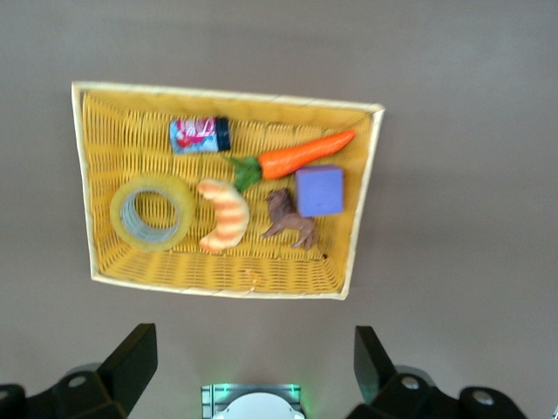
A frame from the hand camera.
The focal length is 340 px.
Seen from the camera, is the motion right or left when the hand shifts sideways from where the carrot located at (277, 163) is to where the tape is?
Left.
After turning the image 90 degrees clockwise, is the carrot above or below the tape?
Below.
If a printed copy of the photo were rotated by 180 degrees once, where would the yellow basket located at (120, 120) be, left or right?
Right.
